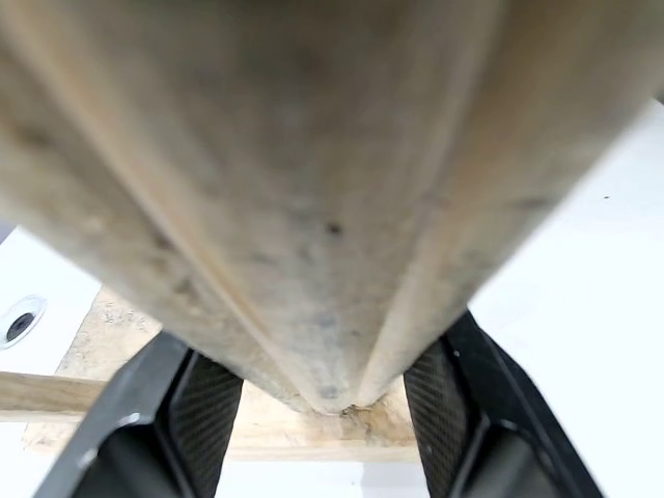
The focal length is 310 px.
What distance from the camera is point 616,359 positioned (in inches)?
5.67

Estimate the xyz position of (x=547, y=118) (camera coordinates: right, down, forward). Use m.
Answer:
(0.022, -0.015, 0.032)

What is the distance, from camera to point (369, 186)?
0.035m

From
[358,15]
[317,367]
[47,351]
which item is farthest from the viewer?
[47,351]

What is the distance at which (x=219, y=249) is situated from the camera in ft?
0.141

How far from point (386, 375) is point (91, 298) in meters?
0.261

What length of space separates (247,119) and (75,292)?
301mm

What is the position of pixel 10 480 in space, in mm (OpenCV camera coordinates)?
(-180, 121, 169)

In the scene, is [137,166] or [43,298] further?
[43,298]

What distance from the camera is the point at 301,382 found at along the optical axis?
75mm

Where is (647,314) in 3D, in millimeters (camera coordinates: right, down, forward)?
(155, 24, 153)

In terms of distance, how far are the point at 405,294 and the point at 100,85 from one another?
0.045m

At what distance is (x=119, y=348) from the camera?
0.624ft

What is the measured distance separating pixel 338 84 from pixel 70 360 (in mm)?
244

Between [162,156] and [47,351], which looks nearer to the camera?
[162,156]

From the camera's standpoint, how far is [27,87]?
0.098ft

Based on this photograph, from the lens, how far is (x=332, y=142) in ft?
0.104

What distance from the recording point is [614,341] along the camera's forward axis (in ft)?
0.488

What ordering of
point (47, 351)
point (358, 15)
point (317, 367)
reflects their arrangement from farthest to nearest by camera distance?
1. point (47, 351)
2. point (317, 367)
3. point (358, 15)

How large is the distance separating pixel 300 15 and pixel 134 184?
0.086 feet

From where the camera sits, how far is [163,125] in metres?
0.032

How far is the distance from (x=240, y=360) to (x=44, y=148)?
49 mm

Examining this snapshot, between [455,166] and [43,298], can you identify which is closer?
[455,166]
